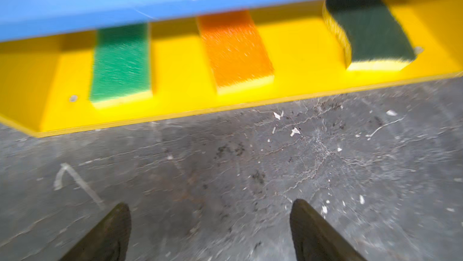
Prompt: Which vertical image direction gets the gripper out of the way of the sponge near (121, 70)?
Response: Down.

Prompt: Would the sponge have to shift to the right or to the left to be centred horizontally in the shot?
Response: Right.

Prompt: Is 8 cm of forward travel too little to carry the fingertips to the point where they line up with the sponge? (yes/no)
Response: Yes.

